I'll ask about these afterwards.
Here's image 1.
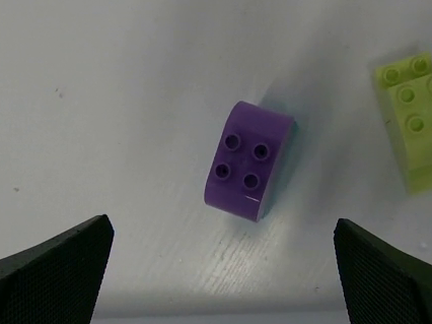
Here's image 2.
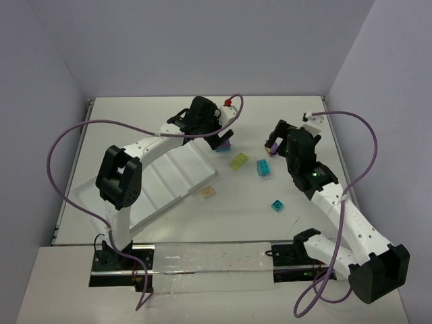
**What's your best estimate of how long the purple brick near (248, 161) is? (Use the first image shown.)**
5.8 centimetres

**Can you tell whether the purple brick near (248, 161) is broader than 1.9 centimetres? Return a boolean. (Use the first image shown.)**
true

